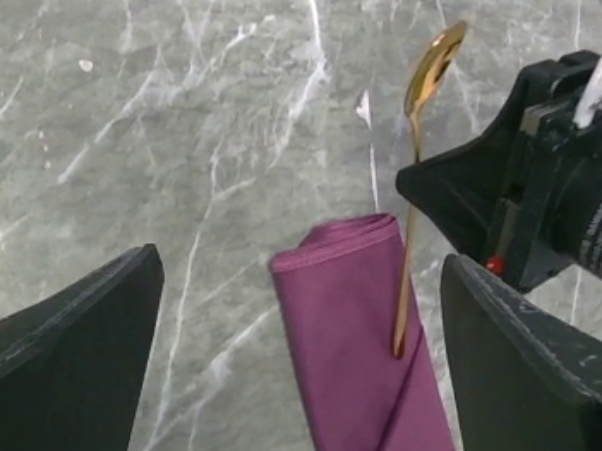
Input: Determine whether the surface at x=597, y=261 or the surface at x=366, y=402 is closer to the camera.
Output: the surface at x=597, y=261
Input: What's the camera-distance offset of the surface at x=403, y=78 beyond the surface at x=167, y=74?
Output: 7.5 centimetres
Input: Give me the range from the camera to the surface at x=561, y=259.
Output: 28.4 centimetres
Input: How far is the surface at x=364, y=278 from me, looking through this camera?
Output: 40.1 centimetres
Input: What's the z-distance of the surface at x=313, y=240 from the camera?
Output: 40.1 centimetres
Input: Taking depth into account, what's the distance between the surface at x=561, y=259 and the surface at x=366, y=402?
Output: 16.1 centimetres
Input: The surface at x=364, y=278 is how far from the surface at x=403, y=78?
Output: 15.0 centimetres
